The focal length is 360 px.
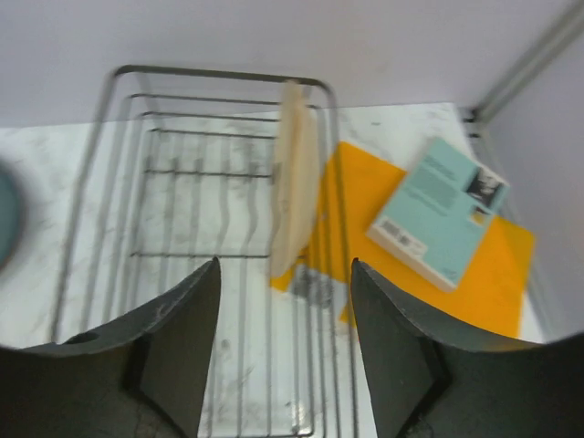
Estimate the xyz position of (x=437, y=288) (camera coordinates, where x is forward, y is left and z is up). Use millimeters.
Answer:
(457, -189, -89)

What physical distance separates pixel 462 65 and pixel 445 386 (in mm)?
554

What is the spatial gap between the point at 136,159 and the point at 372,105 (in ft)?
1.18

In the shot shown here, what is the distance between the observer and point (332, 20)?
39.8 centimetres

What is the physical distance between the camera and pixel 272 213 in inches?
18.69

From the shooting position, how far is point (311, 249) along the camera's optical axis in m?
0.45

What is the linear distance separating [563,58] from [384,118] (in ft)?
0.78

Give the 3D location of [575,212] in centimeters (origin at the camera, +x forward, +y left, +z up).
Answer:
(47.0, -38.0, 1.0)

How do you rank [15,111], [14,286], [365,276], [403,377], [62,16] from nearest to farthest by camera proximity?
[403,377]
[365,276]
[62,16]
[14,286]
[15,111]

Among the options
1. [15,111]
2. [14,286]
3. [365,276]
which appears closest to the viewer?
[365,276]

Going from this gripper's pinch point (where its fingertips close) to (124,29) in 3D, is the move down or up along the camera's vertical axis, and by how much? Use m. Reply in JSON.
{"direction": "up", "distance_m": 0.218}

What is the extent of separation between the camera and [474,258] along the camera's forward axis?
0.48 meters

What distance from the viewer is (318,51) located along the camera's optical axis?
1.440 ft

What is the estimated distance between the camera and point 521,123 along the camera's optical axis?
0.54m

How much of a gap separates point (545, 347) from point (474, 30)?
519 millimetres

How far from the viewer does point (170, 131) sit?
49.8 cm

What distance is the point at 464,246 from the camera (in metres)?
0.46

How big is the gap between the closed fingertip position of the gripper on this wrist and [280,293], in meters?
0.30

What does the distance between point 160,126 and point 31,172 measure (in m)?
0.17

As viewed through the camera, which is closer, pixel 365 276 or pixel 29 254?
pixel 365 276

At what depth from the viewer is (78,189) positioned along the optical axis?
1.492 feet

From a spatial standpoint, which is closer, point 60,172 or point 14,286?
point 14,286

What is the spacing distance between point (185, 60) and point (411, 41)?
280 millimetres

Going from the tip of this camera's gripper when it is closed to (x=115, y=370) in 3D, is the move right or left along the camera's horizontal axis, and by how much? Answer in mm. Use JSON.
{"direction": "left", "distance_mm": 28}

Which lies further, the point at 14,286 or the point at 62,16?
the point at 14,286

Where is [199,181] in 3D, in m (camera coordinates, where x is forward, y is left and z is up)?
(0.479, 0.122, 0.052)

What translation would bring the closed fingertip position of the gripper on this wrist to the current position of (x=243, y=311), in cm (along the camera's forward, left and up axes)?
(27.7, 5.4, -8.9)
